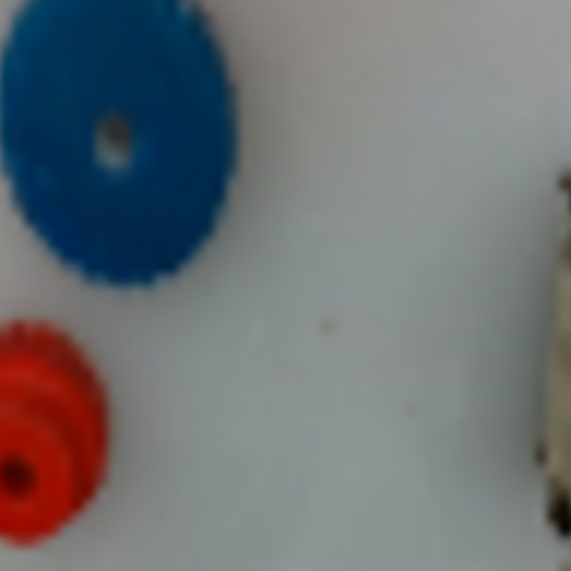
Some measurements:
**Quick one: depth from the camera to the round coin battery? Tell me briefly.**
There isn't a round coin battery in this view.

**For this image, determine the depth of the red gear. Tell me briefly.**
It's about 13.1 in away.

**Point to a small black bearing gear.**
I don't see any small black bearing gear in this image.

